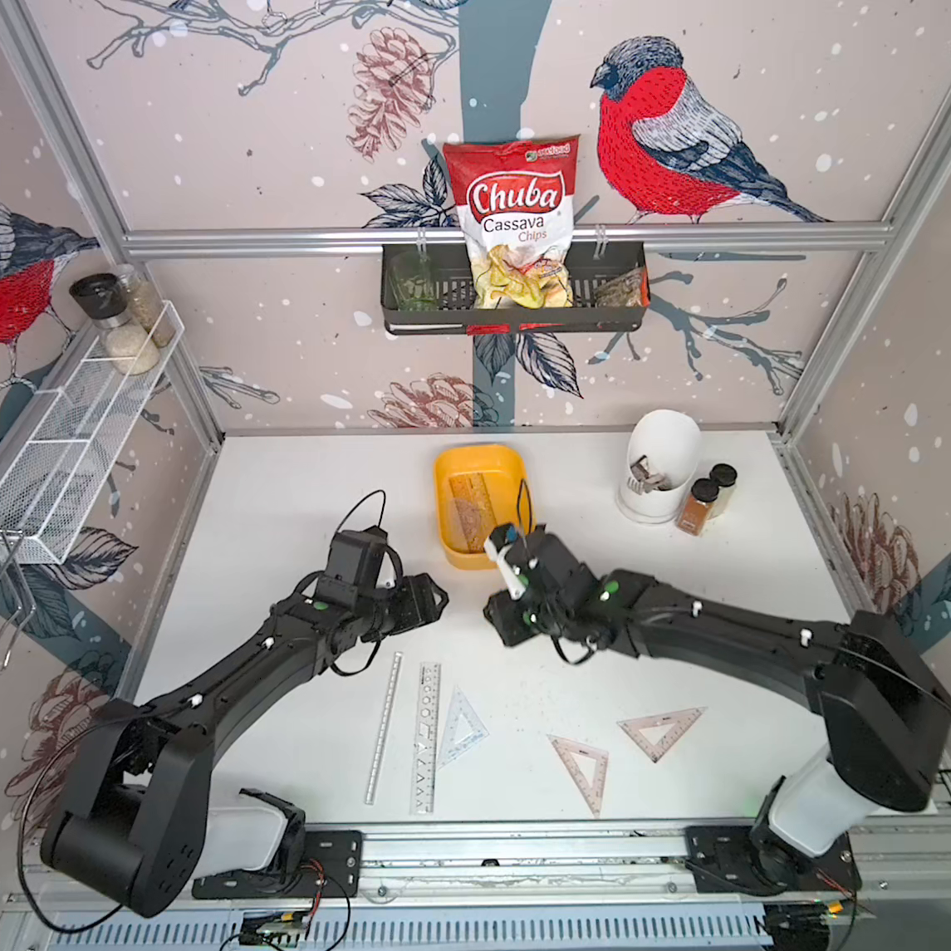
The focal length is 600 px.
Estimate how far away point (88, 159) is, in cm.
84.1
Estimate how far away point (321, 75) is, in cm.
80.4
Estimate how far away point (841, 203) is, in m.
0.931
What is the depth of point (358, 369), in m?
1.177
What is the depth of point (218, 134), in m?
0.858
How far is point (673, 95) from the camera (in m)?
0.828
